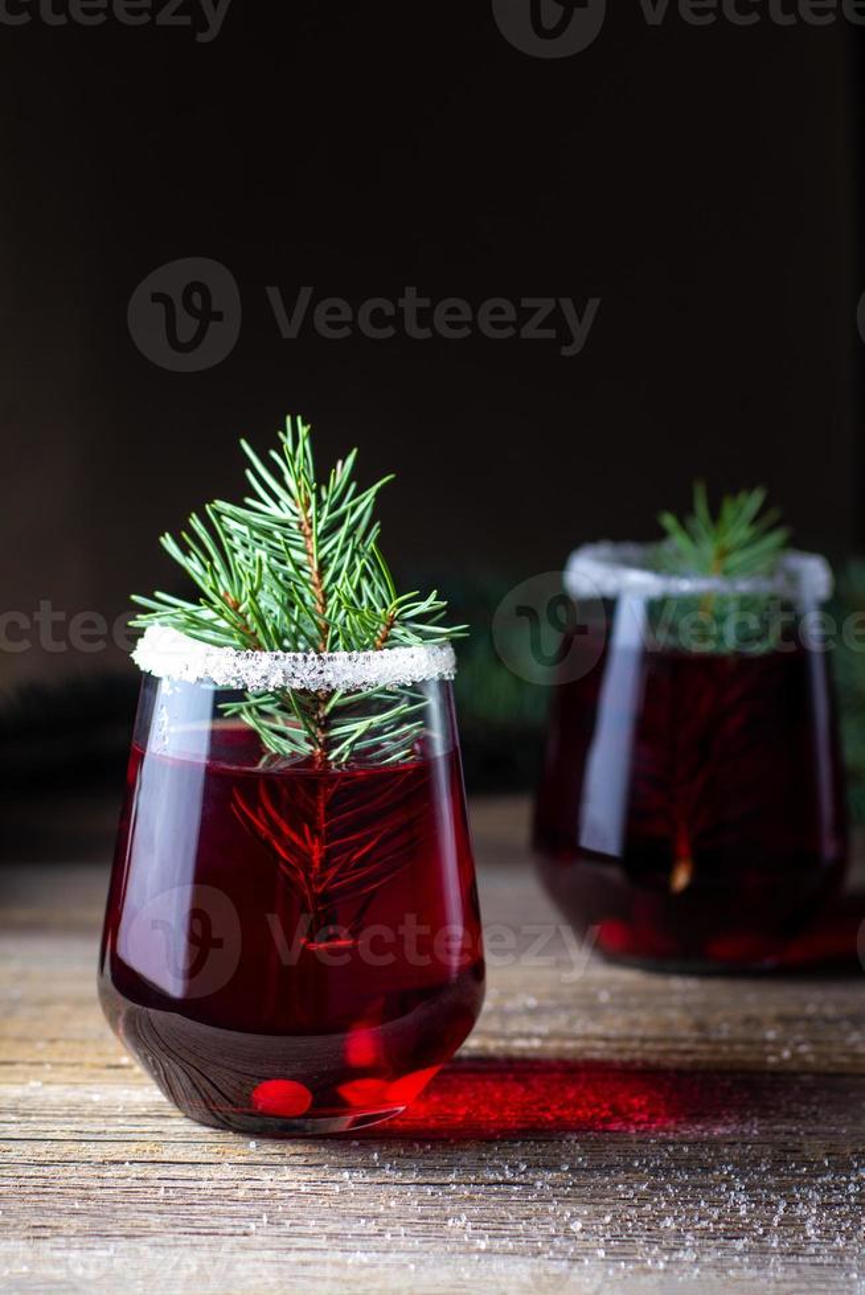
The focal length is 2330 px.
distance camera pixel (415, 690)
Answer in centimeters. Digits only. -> 53.9
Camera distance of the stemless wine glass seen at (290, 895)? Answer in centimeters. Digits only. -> 52.7
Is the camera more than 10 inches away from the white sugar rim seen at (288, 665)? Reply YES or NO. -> YES
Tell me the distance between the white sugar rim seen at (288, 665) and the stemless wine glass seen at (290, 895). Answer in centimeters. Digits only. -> 5.3
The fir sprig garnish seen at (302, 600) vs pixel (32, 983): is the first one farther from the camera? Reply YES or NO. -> NO
